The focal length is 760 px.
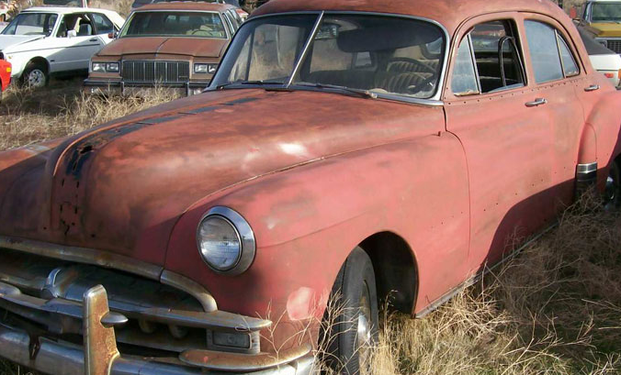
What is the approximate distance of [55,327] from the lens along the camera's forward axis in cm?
306

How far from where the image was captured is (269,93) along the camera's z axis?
424cm

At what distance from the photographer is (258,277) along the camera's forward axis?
2751mm

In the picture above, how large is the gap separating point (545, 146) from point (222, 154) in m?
2.12

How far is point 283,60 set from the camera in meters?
4.39

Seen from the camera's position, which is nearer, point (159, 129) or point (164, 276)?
point (164, 276)

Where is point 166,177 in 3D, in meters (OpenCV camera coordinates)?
(-0.60, -0.04, 3.18)

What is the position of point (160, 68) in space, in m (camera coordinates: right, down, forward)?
(-1.99, -1.58, 10.05)

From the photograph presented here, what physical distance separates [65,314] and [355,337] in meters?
1.16

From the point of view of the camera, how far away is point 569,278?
15.3ft

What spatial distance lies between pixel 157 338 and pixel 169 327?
9cm

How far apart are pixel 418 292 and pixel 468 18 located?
168cm

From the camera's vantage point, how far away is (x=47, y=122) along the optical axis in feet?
32.7

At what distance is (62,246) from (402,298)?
1543 mm

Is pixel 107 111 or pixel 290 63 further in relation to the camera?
pixel 107 111

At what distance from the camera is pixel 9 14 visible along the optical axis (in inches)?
993

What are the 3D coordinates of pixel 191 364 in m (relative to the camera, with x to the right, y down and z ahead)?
(-0.43, 0.64, 2.74)

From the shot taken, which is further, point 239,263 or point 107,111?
point 107,111

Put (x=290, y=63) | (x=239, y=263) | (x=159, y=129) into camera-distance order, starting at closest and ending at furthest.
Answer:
(x=239, y=263), (x=159, y=129), (x=290, y=63)

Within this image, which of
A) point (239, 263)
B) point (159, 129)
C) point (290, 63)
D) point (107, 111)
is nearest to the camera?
point (239, 263)

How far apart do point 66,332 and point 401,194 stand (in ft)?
4.97

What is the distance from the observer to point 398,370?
3584 mm

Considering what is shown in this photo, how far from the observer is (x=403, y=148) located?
11.7 ft
